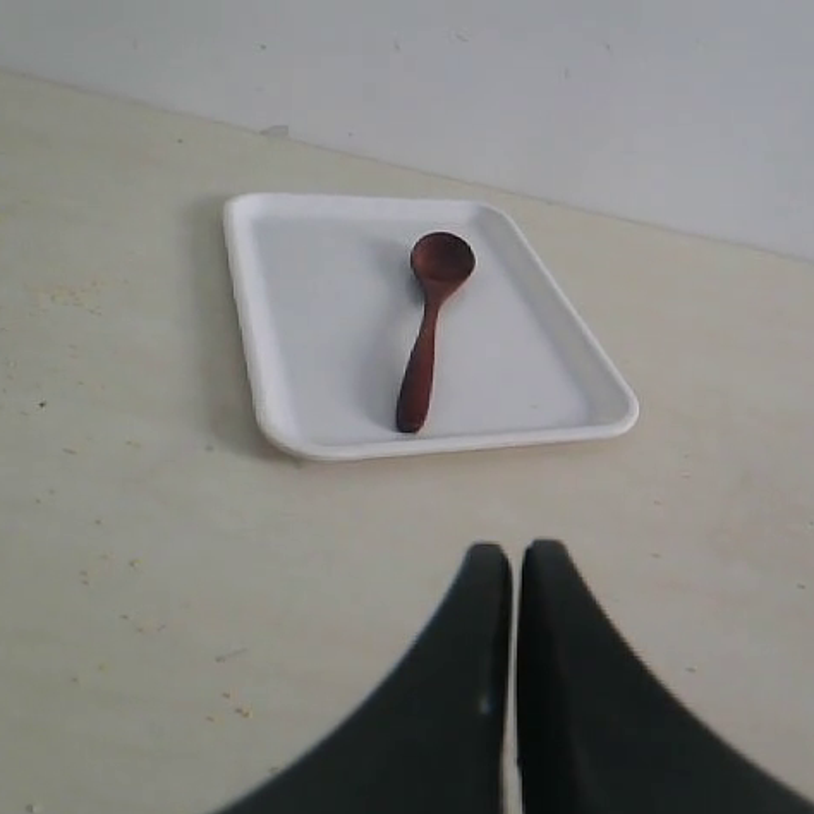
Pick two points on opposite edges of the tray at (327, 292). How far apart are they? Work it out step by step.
True size ≈ 19.5 cm
Edge pixels: (243, 331), (568, 304)
Apparent size = sqrt((568 - 243)^2 + (331 - 304)^2) = 326 px
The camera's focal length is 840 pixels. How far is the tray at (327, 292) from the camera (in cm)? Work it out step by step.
Distance = focal length * true size / apparent size = 840 * 19.5 / 326 = 50.2 cm
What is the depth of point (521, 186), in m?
0.666
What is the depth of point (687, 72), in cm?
59.8
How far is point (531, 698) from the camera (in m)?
0.096
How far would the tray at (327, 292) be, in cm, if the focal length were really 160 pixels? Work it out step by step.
Distance = focal length * true size / apparent size = 160 * 19.5 / 326 = 9.6 cm
